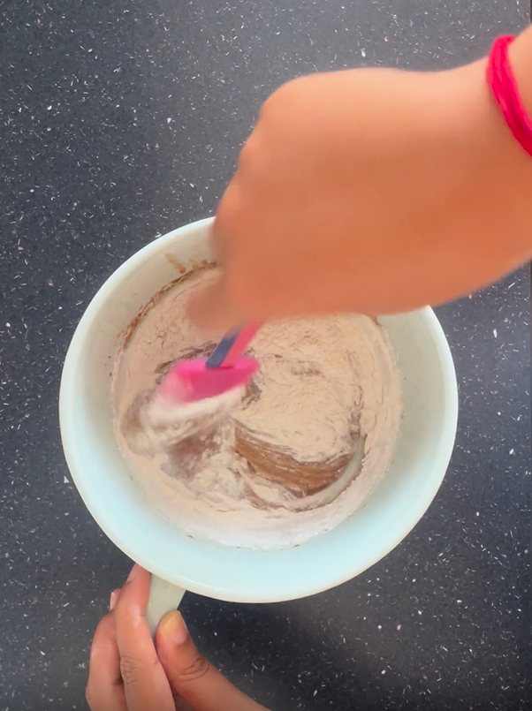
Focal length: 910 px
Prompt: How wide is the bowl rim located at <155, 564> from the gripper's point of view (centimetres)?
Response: 19.3 centimeters

